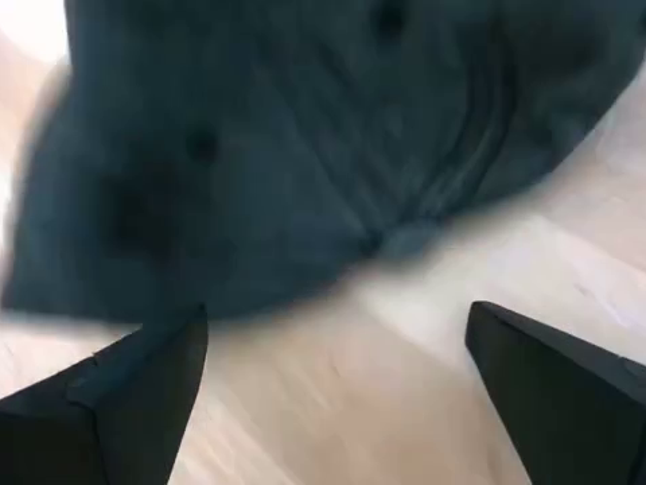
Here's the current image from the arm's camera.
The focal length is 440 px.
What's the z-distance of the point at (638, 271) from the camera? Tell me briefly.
About 3.9 in from the camera.
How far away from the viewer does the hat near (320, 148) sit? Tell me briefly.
5.0 in or so.
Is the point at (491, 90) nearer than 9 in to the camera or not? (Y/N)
Y
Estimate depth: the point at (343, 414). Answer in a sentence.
I'd estimate 4.2 in.
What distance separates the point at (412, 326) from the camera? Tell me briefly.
4.2 in from the camera.
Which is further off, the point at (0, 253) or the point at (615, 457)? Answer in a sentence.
It's the point at (0, 253).
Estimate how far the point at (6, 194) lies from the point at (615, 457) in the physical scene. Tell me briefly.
About 8.2 in apart.
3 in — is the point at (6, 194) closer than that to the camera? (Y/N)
N
